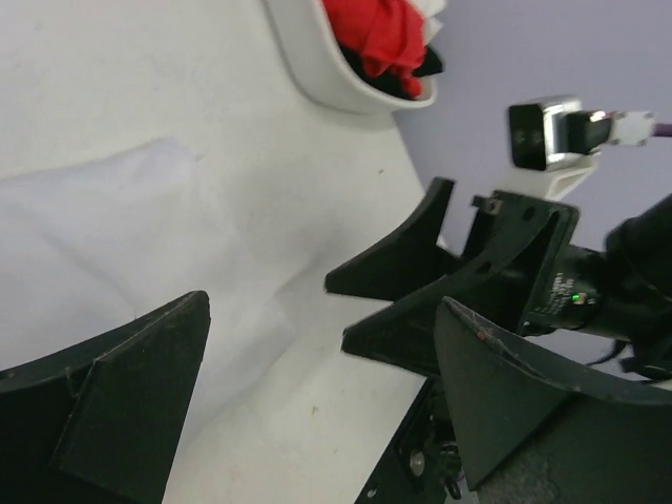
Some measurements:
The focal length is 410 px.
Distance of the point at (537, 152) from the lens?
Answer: 24.5 cm
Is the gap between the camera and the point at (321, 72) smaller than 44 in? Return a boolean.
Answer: true
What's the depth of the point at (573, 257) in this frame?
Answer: 24.6 cm
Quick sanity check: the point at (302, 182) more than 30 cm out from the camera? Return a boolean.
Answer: true
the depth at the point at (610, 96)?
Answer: 57.0 cm
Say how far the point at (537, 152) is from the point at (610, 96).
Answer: 45.0 cm
